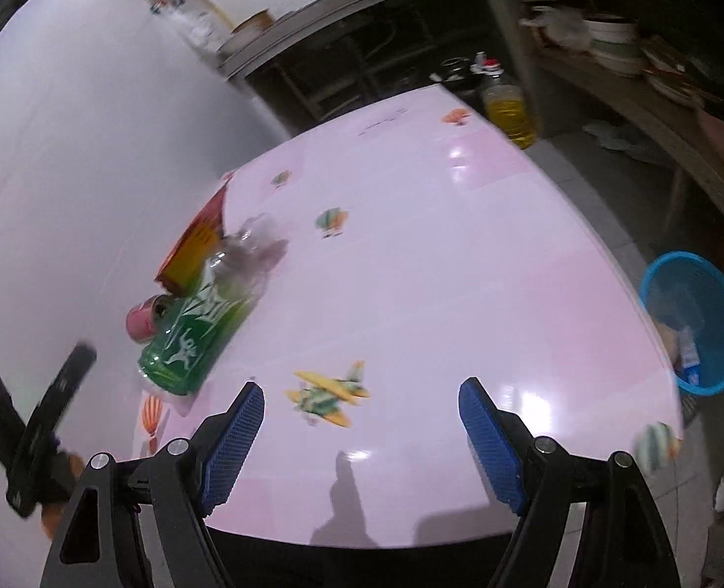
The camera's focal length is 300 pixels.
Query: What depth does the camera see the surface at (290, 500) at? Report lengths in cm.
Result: roughly 17.2 centimetres
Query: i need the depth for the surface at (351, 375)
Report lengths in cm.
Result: roughly 20.8 centimetres
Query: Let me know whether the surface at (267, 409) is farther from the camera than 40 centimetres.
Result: no
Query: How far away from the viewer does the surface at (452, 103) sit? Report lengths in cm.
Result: roughly 36.0 centimetres
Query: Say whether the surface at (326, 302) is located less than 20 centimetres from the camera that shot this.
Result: no
